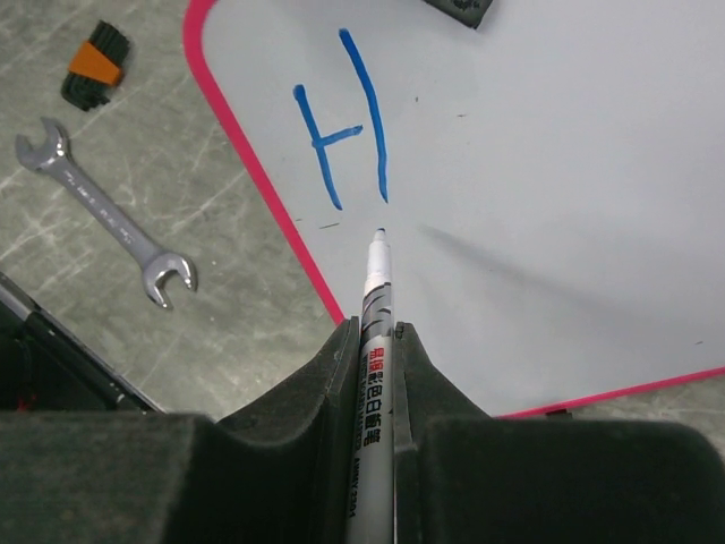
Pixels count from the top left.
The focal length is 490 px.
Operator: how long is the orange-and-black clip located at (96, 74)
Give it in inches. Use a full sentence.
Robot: Along its longest axis, the orange-and-black clip located at (96, 74) measures 2.9 inches.
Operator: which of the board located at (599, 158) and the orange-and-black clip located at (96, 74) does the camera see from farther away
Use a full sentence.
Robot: Looking at the board located at (599, 158) and the orange-and-black clip located at (96, 74), the one further back is the orange-and-black clip.
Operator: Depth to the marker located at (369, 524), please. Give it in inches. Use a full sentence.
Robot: From the viewpoint of this photo, the marker located at (369, 524) is 3.3 inches away.
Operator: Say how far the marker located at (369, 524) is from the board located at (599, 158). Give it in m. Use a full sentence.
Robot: Measured in 3D, the distance from the marker located at (369, 524) to the board located at (599, 158) is 0.168 meters.
